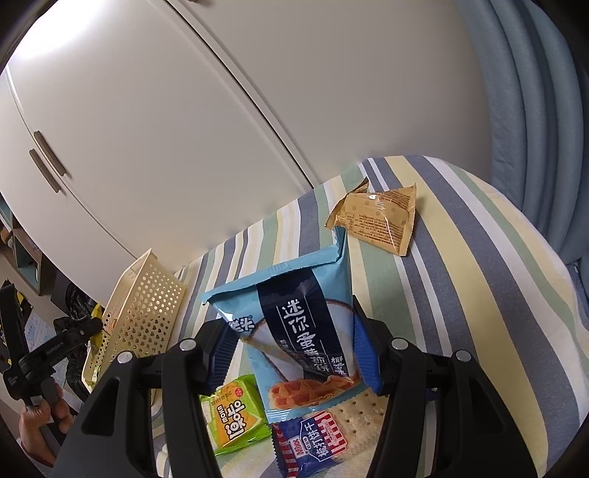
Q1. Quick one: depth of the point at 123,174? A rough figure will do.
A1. The depth is 32 cm.

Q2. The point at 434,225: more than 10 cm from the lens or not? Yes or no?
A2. yes

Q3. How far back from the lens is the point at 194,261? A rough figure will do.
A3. 46 cm, roughly.

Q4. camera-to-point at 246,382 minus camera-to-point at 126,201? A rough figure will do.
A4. About -18 cm.

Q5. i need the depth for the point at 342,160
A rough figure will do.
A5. Approximately 34 cm.

